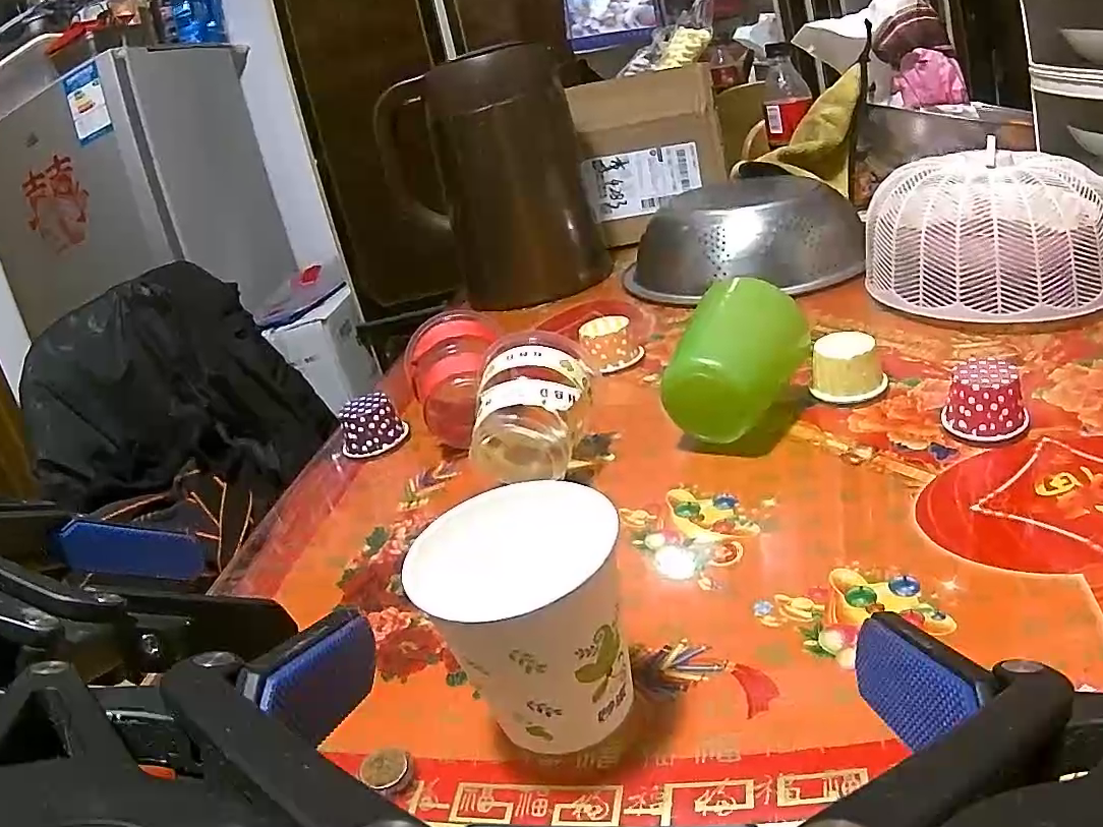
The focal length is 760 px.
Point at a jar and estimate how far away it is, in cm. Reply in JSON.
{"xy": [533, 403], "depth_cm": 39.3}
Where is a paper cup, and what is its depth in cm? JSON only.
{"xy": [516, 582], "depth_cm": 22.1}
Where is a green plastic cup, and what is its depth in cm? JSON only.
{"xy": [742, 348], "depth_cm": 40.1}
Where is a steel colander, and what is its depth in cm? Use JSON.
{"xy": [793, 233], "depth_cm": 63.0}
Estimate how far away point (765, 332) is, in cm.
40.9
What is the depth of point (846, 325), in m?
0.538
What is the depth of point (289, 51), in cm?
119.5
